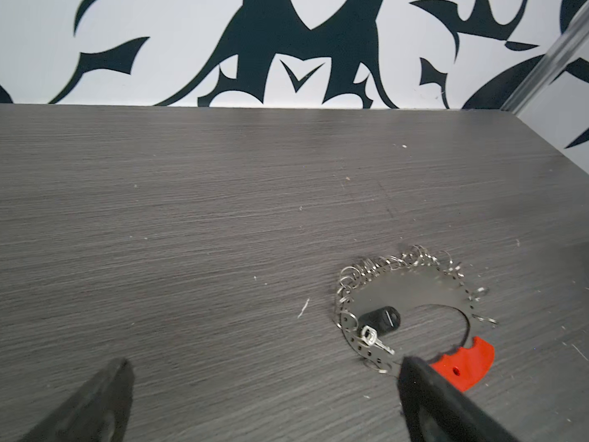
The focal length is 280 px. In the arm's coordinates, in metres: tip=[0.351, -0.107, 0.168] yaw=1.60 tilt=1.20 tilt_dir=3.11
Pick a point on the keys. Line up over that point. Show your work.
Keys: at (383, 319)
Where the gripper would land: (228, 436)
Error right in the image ~ 0.149 m
Error up in the image ~ 0.089 m
Image right, in the arm's axes = (cos(yaw), sin(yaw)) = (cos(1.60), sin(1.60)) = (-0.029, 1.000)
Image up, in the arm's axes = (-sin(yaw), cos(yaw)) = (-1.000, -0.029)
Move = error right * image right + error up * image up = 0.149 * (-0.029, 1.000) + 0.089 * (-1.000, -0.029) = (-0.093, 0.146) m
Target = tip + move = (0.351, -0.107) + (-0.093, 0.146) = (0.258, 0.039) m
Distance to move = sqrt((-0.093)**2 + 0.146**2) = 0.173 m
Lined up to begin with (within 0.02 m)? 0.173 >= 0.02, so no
